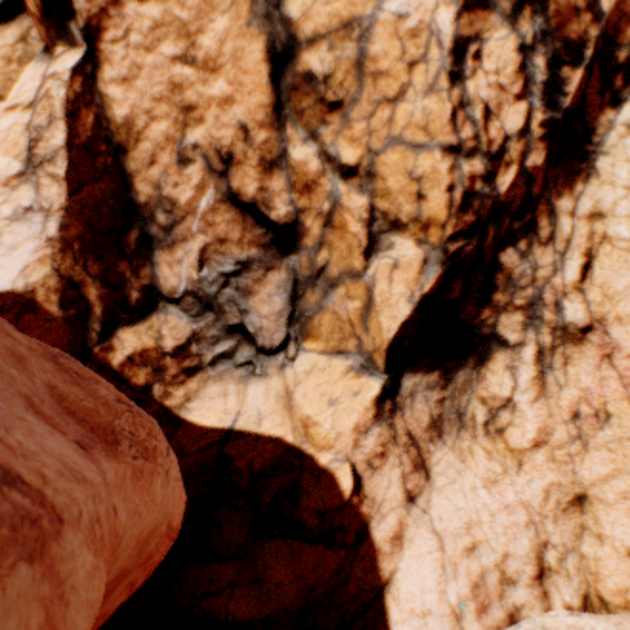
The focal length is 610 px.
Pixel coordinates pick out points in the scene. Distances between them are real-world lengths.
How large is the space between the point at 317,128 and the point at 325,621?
11881 millimetres

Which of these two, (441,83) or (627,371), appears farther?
(627,371)

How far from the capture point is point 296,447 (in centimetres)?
1561

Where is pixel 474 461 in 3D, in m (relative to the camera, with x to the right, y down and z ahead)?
(4.22, 4.00, 16.14)

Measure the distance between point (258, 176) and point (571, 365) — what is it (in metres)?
9.65

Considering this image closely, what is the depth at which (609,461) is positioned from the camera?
15493 millimetres

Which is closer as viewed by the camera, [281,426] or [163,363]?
[281,426]

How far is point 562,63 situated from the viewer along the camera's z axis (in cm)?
1623

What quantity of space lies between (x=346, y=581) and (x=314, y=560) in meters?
0.87

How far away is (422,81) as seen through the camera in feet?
50.1

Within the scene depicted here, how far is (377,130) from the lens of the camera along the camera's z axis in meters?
15.7

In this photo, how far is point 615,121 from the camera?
17.3m

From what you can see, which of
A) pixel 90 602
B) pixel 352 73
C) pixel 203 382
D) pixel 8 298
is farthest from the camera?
pixel 203 382

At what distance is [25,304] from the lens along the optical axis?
14.8 m

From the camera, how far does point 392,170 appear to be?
618 inches

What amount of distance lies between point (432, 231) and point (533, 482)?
678 cm

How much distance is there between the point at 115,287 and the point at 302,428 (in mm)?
6754

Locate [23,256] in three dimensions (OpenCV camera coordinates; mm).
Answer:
(-7542, -1389, 15754)

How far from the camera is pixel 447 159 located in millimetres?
15134

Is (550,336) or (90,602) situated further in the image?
(550,336)

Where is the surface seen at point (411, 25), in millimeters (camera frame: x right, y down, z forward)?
(2152, -6459, 15293)

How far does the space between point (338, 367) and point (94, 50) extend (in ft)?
35.9

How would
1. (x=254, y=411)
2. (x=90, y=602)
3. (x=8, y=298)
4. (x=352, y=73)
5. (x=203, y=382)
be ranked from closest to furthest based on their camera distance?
(x=90, y=602) → (x=8, y=298) → (x=352, y=73) → (x=254, y=411) → (x=203, y=382)
